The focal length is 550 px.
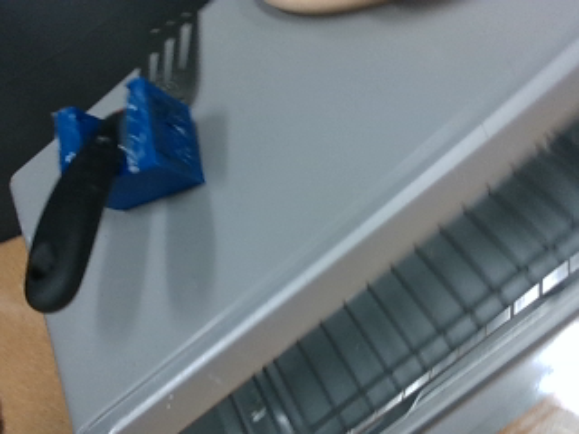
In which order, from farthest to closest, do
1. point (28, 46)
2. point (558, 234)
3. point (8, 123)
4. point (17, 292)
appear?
point (17, 292)
point (8, 123)
point (28, 46)
point (558, 234)

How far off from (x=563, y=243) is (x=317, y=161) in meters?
0.197

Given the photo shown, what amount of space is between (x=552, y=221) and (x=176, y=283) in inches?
9.76

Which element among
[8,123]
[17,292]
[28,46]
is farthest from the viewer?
[17,292]

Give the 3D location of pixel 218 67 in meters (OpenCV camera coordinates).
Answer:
(-0.044, -0.080, 0.299)

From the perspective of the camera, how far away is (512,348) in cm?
33.2

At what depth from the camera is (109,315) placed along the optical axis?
0.838 ft

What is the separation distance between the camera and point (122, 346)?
245 mm

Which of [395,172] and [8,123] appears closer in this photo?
[395,172]

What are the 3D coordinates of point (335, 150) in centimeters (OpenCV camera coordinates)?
(1.6, -2.8, 24.0)

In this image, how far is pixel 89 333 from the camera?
0.256m

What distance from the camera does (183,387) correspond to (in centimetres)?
22.9

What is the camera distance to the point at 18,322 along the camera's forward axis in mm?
644

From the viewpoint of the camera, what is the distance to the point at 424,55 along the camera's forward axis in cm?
24.1

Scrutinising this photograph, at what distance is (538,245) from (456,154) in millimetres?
171

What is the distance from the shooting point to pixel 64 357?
0.257 metres

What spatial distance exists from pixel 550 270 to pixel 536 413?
86 millimetres

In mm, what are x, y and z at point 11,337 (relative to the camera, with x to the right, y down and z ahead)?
(-329, 139, 638)

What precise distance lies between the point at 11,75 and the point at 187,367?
411mm

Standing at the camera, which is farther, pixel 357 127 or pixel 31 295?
pixel 357 127

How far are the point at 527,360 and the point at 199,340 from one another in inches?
8.34

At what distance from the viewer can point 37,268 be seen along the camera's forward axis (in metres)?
0.193

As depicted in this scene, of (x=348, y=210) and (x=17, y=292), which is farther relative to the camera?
(x=17, y=292)
